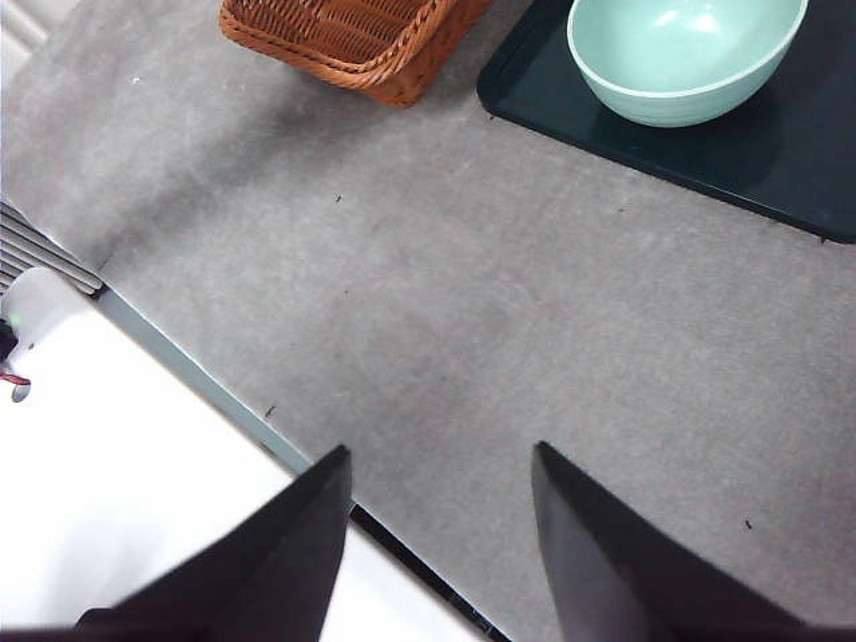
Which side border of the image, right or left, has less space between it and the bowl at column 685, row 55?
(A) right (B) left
(A)
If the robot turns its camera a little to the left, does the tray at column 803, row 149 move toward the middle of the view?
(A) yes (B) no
(B)
